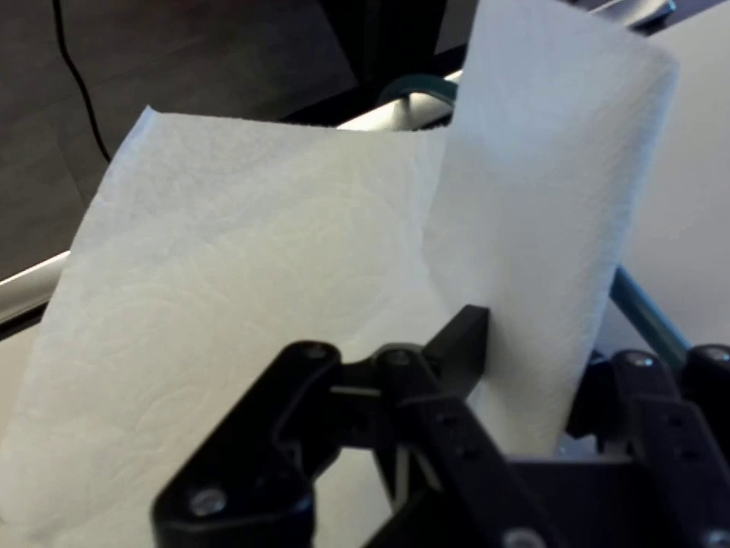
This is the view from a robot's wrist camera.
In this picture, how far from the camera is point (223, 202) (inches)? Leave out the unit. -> 8.2
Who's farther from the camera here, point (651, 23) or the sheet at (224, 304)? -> point (651, 23)
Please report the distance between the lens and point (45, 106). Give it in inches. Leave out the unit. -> 43.8
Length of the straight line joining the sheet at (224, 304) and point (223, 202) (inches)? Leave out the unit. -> 1.5
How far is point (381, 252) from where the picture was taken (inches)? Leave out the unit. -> 8.0
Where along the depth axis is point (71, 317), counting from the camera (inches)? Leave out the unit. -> 7.9
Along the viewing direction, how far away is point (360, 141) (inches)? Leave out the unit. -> 8.3
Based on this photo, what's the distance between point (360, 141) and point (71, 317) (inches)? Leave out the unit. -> 4.8
